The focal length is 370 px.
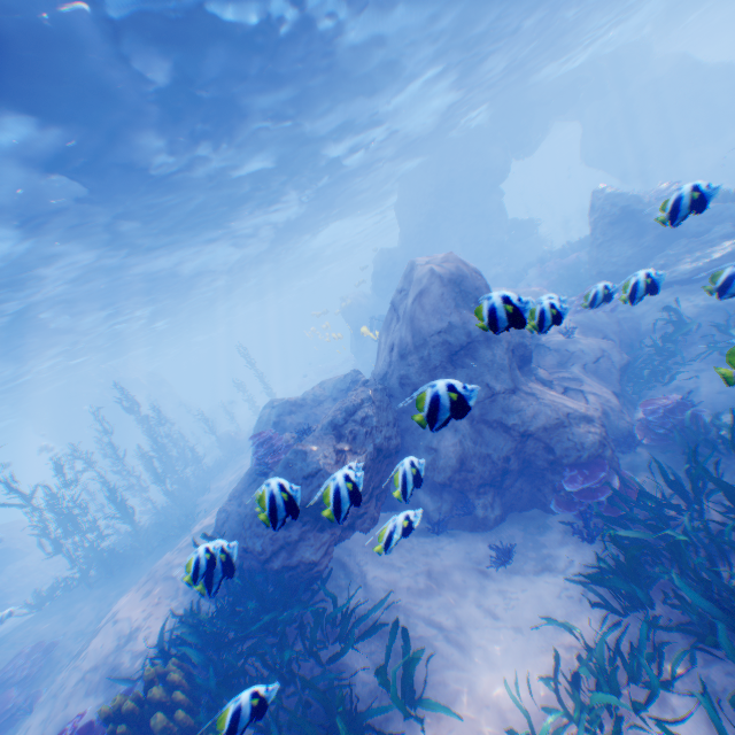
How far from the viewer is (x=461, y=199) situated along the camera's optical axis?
3045 centimetres

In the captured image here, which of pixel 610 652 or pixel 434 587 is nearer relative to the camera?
pixel 610 652

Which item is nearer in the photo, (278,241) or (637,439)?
(637,439)

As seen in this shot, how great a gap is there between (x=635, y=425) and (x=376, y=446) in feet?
20.7

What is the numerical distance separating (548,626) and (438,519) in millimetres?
2909

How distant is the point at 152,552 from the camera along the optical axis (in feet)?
54.7

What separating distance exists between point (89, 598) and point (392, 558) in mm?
14280

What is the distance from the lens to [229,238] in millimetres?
22609

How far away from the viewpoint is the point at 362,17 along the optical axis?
11.0m

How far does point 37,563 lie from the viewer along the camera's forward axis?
22.2 meters

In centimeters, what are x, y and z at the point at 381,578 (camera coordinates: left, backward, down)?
(-28, -717, 411)

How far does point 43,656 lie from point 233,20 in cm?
1943

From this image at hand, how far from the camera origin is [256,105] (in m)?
12.2

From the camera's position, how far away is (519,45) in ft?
61.1

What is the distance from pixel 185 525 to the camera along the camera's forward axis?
17.2m

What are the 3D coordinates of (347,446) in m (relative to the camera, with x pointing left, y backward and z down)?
(0.39, -7.16, 1.53)

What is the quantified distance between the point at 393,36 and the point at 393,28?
410 millimetres

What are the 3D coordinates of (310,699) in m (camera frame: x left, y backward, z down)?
(0.84, -5.43, 4.91)

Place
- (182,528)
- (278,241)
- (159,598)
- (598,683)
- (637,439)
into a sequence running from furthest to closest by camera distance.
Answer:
(278,241) → (182,528) → (159,598) → (637,439) → (598,683)

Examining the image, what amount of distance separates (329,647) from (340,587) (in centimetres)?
109

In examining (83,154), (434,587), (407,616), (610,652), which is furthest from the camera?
(83,154)

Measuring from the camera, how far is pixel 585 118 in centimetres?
3222

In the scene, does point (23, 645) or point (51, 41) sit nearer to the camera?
point (51, 41)
